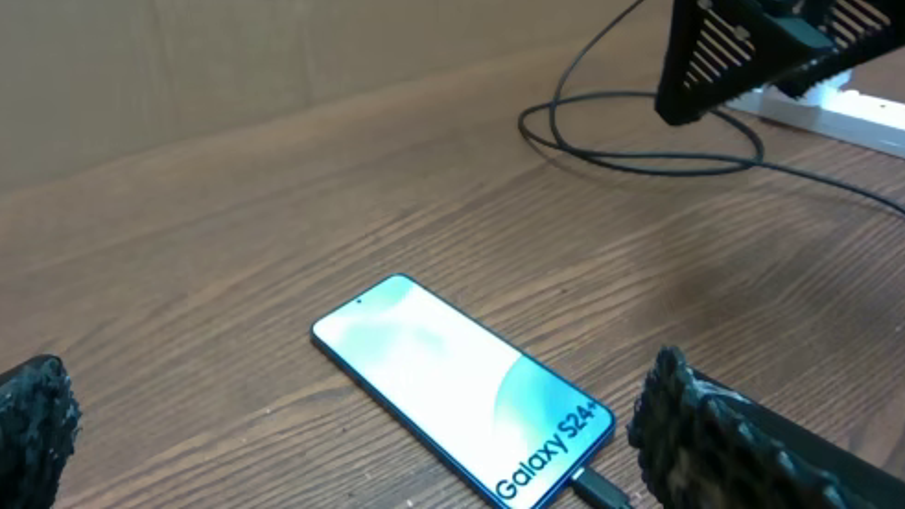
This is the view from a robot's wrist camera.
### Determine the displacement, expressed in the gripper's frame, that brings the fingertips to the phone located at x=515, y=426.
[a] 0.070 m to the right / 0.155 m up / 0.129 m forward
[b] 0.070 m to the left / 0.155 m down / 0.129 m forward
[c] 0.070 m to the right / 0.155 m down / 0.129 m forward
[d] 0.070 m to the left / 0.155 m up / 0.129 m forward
c

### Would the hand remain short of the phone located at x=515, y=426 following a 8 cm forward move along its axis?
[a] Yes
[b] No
a

